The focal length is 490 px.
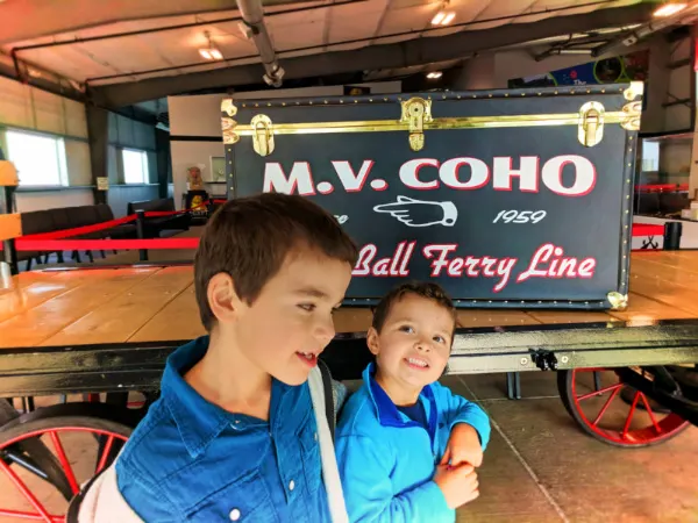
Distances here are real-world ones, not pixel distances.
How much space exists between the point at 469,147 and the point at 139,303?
1305mm

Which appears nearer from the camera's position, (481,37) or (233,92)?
(481,37)

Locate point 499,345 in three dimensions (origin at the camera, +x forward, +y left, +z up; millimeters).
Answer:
(1472, -453, -254)

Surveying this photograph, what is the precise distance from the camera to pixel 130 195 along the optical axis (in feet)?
51.8

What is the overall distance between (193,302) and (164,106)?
19710 millimetres

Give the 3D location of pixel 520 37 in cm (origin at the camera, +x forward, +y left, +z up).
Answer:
(1052, -369, 481)

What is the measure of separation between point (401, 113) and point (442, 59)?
10679 millimetres

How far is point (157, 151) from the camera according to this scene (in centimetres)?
1939

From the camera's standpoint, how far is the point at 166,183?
20109mm

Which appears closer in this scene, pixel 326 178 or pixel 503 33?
pixel 326 178

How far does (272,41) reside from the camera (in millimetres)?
9328

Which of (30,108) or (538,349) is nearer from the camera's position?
(538,349)

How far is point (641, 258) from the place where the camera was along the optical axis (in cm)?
254

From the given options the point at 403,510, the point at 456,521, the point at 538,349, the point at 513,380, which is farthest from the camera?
the point at 513,380

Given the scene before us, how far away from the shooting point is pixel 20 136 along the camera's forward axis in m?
9.75

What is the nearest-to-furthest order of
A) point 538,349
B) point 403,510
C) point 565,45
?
1. point 403,510
2. point 538,349
3. point 565,45

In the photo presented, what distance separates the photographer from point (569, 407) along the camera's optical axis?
2.79 meters

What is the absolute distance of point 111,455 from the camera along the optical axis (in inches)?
66.9

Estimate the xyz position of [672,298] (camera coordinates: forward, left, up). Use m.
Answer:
(1.75, -1.16, -0.13)

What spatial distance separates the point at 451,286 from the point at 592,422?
2003mm

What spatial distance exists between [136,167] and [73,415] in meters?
17.3

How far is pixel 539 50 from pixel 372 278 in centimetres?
1436

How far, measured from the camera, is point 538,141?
1.54 metres
